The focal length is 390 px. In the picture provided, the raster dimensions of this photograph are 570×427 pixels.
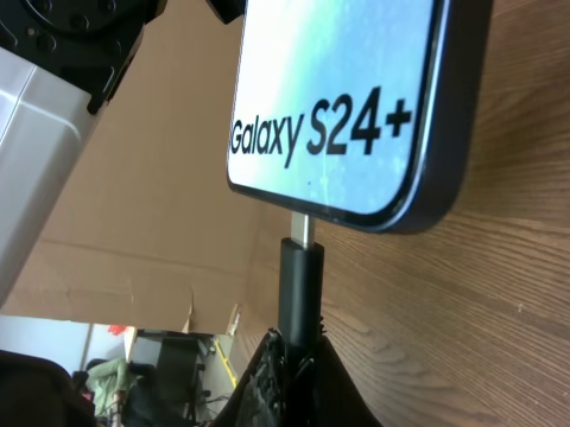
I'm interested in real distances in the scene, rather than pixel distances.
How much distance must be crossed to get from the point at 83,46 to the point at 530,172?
341 mm

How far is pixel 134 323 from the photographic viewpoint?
0.813 meters

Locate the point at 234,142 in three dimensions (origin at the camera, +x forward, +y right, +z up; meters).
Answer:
(0.101, -0.013, 0.018)

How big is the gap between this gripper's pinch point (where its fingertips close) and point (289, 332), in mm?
16

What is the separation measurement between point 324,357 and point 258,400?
2.0 cm

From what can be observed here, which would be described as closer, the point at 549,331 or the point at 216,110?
the point at 549,331

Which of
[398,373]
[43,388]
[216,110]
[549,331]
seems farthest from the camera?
[216,110]

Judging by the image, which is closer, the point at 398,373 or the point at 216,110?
the point at 398,373

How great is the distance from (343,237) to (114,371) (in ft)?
11.492

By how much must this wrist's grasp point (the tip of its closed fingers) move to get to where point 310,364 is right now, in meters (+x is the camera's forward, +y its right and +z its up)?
(-0.021, 0.000, 0.005)

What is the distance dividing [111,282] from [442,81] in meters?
0.842

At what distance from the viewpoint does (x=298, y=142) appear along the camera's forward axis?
0.224 ft

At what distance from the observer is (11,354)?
0.858 feet

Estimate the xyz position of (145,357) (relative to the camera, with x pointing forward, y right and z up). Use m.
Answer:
(3.511, -1.240, -1.289)

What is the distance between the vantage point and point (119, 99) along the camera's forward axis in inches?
29.74

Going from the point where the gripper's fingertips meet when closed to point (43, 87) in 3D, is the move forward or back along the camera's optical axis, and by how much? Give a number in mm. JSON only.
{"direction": "forward", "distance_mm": 76}

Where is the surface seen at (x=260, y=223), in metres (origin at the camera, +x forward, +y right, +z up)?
(0.900, -0.055, -0.023)

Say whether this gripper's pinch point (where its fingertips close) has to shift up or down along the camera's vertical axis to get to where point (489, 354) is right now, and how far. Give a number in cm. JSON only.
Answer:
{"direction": "down", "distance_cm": 8.8}

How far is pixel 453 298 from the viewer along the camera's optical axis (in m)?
0.372

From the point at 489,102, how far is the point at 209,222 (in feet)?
2.045

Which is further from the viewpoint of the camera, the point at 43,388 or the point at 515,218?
the point at 515,218

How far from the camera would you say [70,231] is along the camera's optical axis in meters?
0.751

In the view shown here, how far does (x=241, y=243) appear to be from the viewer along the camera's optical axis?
0.899m

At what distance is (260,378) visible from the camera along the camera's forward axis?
0.068 metres

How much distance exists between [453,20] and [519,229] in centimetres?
33.7

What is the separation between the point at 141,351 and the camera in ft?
11.469

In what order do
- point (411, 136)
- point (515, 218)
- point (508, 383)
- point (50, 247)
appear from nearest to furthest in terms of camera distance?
point (411, 136)
point (508, 383)
point (515, 218)
point (50, 247)
